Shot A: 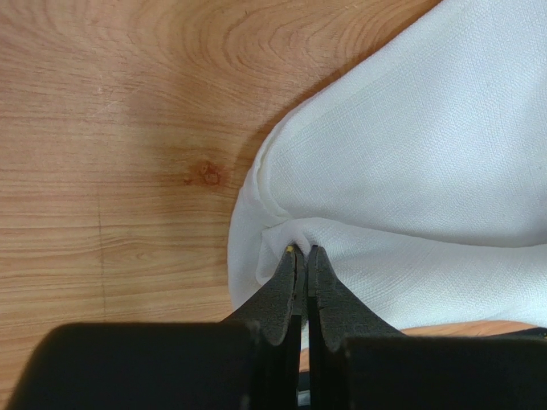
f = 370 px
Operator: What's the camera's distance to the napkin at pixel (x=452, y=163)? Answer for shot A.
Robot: roughly 16.7 cm
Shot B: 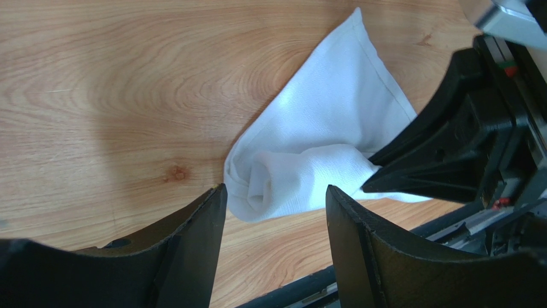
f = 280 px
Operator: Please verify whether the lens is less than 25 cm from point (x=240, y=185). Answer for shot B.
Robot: yes
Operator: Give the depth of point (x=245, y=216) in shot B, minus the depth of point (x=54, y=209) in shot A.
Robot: 5.0 cm
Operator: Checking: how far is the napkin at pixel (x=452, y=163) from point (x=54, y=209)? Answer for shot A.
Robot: roughly 16.6 cm
